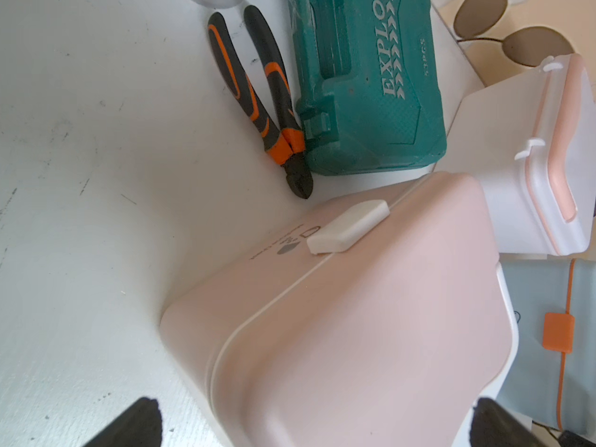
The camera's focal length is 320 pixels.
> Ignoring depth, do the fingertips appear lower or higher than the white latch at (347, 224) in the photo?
Lower.
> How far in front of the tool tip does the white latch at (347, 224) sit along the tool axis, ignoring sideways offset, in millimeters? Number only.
95
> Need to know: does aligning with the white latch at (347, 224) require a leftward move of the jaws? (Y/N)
N.
